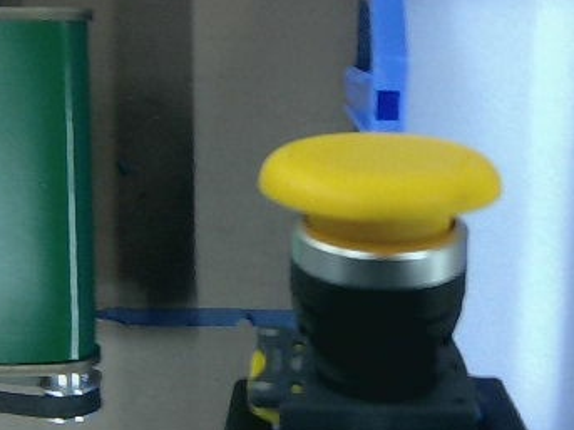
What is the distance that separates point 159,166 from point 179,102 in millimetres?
35

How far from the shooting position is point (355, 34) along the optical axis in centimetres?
38.2

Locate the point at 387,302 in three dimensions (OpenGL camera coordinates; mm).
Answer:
(17, -14, -130)

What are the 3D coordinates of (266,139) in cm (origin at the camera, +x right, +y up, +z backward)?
(-1.0, 3.9, -39.6)

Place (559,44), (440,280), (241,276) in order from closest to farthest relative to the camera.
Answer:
(440,280), (559,44), (241,276)

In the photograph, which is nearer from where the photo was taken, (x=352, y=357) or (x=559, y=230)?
(x=352, y=357)

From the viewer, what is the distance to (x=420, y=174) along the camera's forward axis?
133mm

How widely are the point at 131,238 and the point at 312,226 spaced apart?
285 millimetres

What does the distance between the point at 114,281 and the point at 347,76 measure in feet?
0.53

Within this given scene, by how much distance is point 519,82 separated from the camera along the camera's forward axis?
38.2 centimetres

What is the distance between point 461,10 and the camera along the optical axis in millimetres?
375

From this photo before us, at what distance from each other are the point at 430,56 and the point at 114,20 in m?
0.16

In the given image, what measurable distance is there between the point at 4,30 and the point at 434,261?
0.25 metres

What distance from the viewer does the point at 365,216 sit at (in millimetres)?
129

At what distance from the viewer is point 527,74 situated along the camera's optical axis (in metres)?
0.38

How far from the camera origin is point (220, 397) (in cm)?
42.9

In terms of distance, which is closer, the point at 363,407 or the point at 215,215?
the point at 363,407

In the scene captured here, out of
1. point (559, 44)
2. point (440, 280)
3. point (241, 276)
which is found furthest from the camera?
point (241, 276)

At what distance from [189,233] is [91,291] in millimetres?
73

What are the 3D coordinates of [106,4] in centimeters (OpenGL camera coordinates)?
(-9.0, 10.5, -38.2)

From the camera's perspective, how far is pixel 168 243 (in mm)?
409

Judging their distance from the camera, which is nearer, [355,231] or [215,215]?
[355,231]

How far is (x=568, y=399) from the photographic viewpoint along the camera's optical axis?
1.372ft
